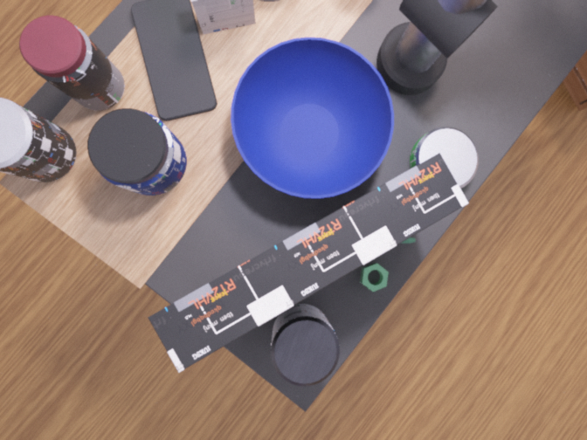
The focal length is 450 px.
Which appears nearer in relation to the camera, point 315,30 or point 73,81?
point 73,81

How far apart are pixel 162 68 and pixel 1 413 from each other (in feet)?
4.074

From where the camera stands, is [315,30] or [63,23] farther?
[315,30]

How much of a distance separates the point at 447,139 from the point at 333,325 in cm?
28.5

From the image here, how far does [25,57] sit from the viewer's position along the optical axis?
0.469 m

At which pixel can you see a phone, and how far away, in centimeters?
(174, 58), 59.2 centimeters

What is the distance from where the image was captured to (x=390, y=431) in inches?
53.57

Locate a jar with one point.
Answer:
[136,152]

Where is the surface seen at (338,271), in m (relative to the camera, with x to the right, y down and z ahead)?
(0.041, 0.046, 0.406)

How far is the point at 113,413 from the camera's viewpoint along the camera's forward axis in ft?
4.413

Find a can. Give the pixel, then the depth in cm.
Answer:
(304, 346), 47.8 cm

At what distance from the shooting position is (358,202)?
1.345ft

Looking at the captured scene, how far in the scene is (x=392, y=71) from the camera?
22.58 inches

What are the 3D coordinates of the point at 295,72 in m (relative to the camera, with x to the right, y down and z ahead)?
(0.004, -0.188, 0.577)

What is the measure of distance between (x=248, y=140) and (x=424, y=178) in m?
0.238

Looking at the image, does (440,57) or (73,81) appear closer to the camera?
(73,81)

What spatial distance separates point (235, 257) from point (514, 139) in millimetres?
417

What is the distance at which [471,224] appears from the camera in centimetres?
140.2

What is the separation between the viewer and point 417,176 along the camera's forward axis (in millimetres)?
413

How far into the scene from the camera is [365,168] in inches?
21.74
